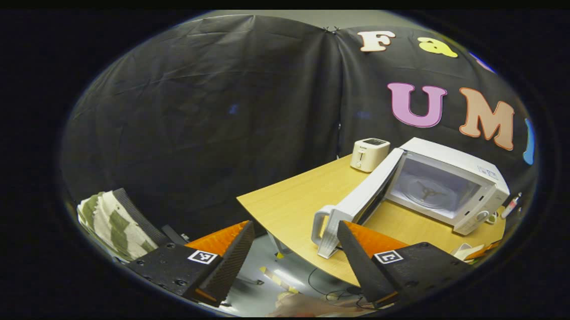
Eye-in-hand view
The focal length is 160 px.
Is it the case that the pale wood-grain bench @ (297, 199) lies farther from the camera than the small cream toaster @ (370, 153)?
No
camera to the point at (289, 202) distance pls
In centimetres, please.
51.2cm
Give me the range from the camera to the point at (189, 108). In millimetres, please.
505mm
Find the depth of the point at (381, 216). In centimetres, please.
40.3cm
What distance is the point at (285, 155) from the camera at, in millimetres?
809mm
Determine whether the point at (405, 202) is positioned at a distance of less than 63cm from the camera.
Yes
